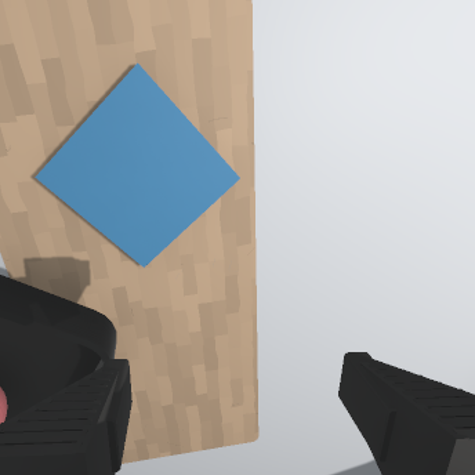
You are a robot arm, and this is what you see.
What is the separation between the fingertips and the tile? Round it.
about 17 cm
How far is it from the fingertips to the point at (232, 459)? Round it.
about 37 cm
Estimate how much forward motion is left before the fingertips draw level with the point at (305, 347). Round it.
about 20 cm
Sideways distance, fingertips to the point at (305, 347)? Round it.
right by 11 cm
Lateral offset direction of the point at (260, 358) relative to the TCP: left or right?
right
